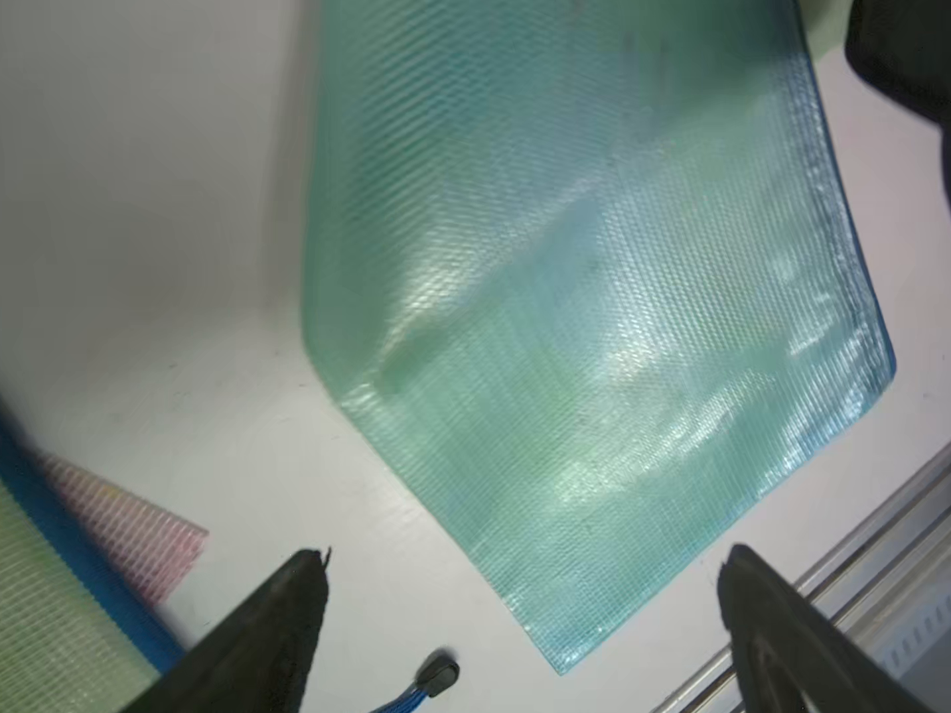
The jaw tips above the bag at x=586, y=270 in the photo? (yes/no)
no
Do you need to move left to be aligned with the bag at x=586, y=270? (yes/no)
no
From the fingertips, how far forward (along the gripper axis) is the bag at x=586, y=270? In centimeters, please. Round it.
11
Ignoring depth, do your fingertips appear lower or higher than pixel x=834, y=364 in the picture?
lower
